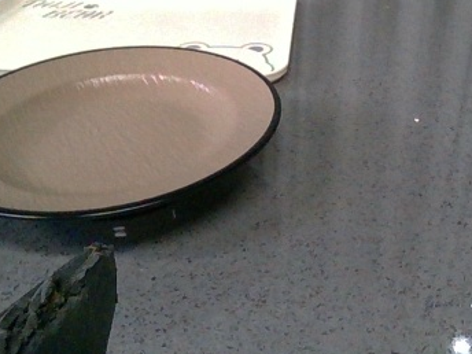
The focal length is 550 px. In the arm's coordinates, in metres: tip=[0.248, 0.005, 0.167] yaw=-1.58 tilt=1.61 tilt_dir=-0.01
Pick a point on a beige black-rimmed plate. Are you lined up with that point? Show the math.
Beige black-rimmed plate: pixel (103, 132)
Going straight down, the gripper lands: below the picture
Gap right in the picture ≈ -0.140 m
Gap up in the picture ≈ 0.269 m
Picture right, in the arm's axes = (cos(yaw), sin(yaw)) = (cos(-1.58), sin(-1.58)) = (-0.009, -1.000)
Picture up, in the arm's axes = (-sin(yaw), cos(yaw)) = (1.000, -0.009)
Move = gap right · picture right + gap up · picture up = -0.140 · (-0.009, -1.000) + 0.269 · (1.000, -0.009) = (0.270, 0.138) m
Target = tip + move = (0.248, 0.005) + (0.270, 0.138) = (0.518, 0.143) m
Distance to move = √(0.270² + 0.138²) = 0.303 m
Lined up (within 0.02 m)? 0.303 ≥ 0.02, so no
